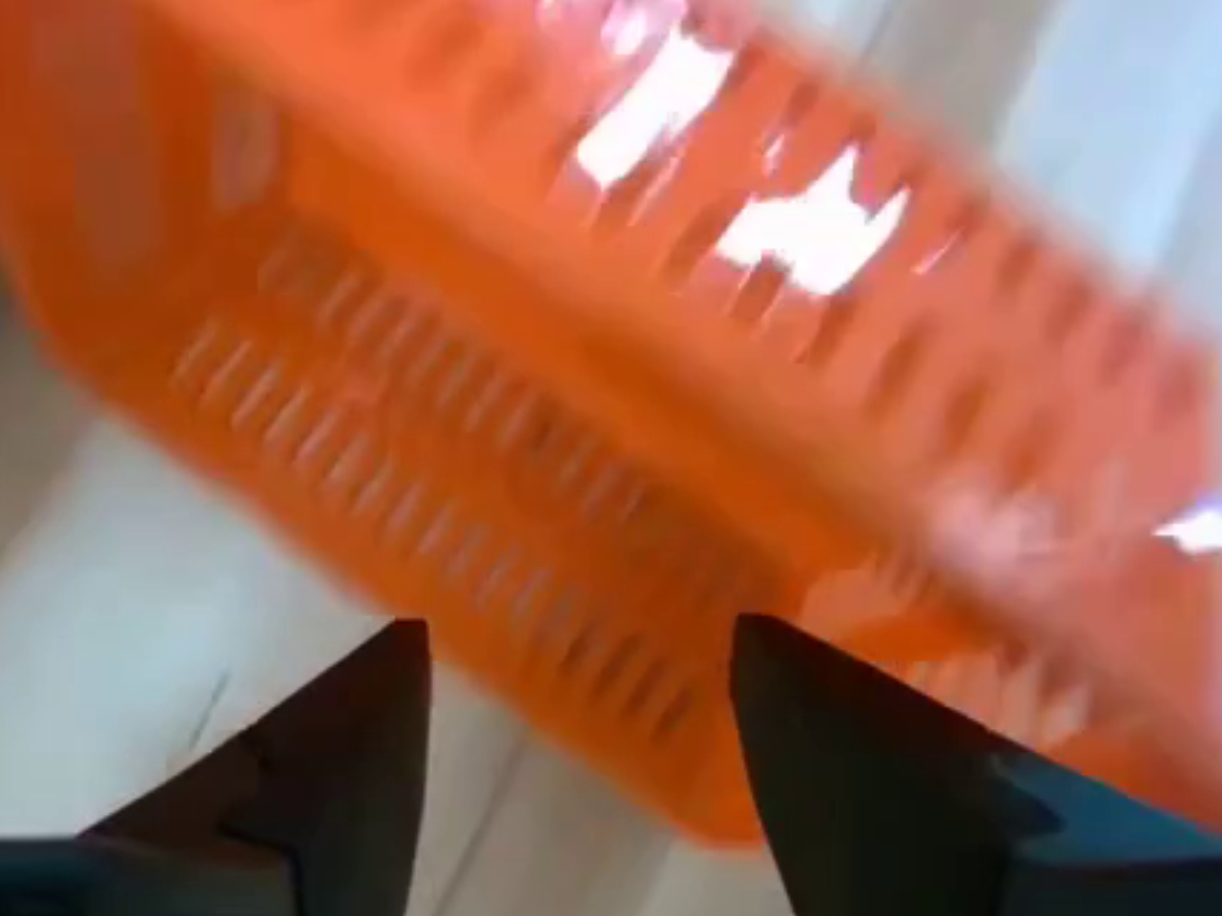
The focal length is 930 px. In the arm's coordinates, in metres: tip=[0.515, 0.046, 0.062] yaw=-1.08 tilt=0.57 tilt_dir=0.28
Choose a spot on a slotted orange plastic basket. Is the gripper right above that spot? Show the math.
Slotted orange plastic basket: pixel (570, 405)
Where the gripper would land: (510, 673)
Offset right in the picture ~ 0.010 m
Offset up in the picture ~ 0.049 m
Picture right, in the arm's axes = (cos(yaw), sin(yaw)) = (cos(-1.08), sin(-1.08)) = (0.471, -0.882)
Picture up, in the arm's axes = (-sin(yaw), cos(yaw)) = (0.882, 0.471)
Move = offset right * picture right + offset up * picture up = 0.010 * (0.471, -0.882) + 0.049 * (0.882, 0.471) = (0.048, 0.014) m
Goal = tip + move = (0.515, 0.046) + (0.048, 0.014) = (0.563, 0.060) m
Distance to move = sqrt(0.048**2 + 0.014**2) = 0.050 m
Lined up (within 0.02 m)? 0.050 >= 0.02, so no
